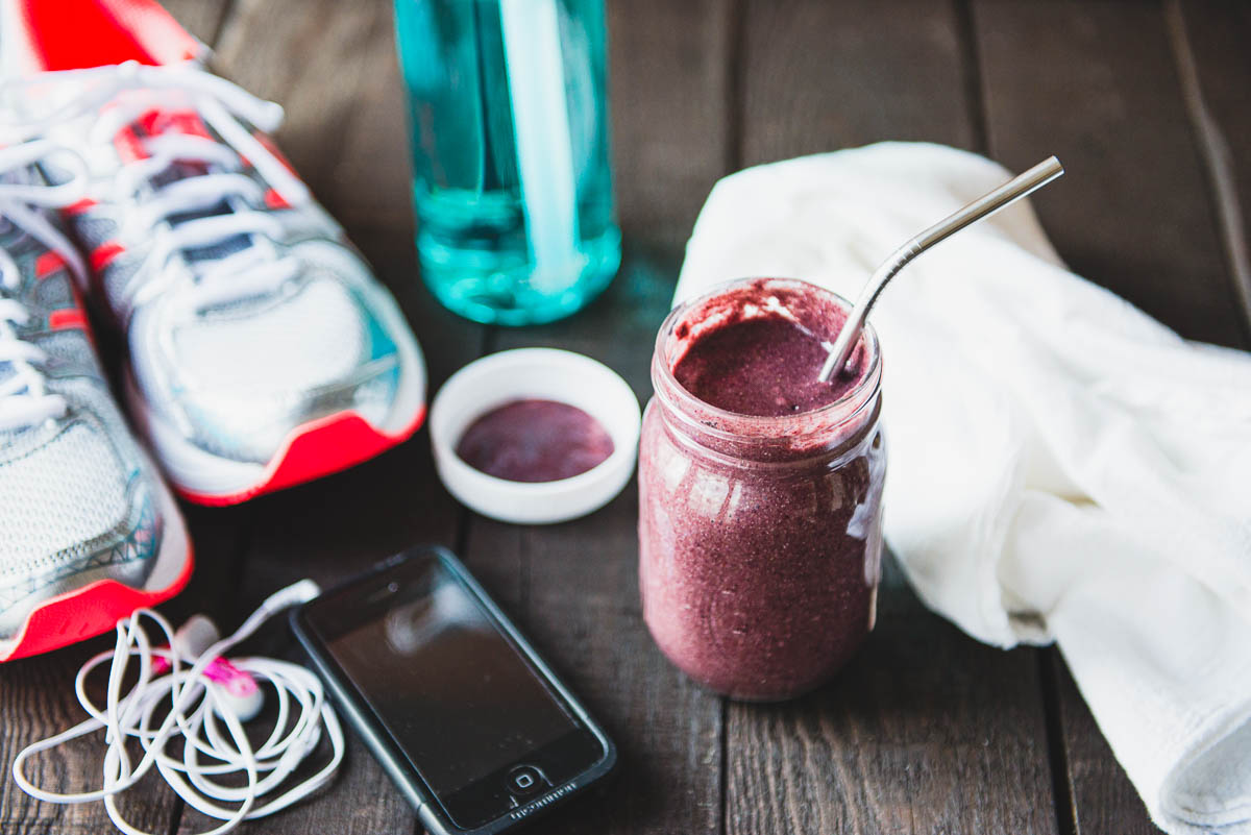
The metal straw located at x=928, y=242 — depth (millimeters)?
529
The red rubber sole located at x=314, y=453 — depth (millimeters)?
648
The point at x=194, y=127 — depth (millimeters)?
730
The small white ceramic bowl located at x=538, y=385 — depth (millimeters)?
702
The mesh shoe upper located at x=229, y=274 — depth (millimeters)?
686
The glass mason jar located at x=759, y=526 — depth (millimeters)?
555
